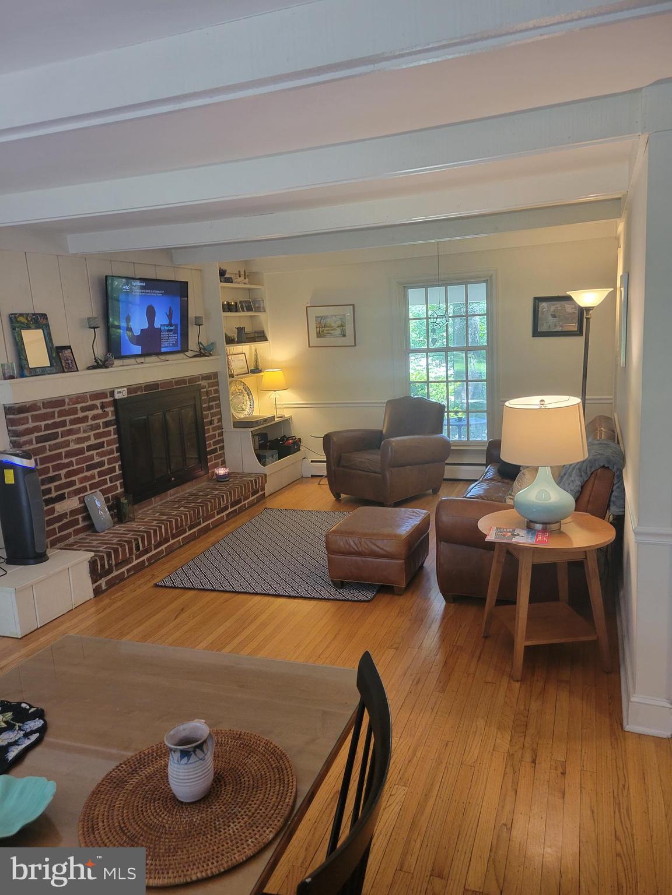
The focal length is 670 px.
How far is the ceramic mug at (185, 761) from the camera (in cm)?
120.6
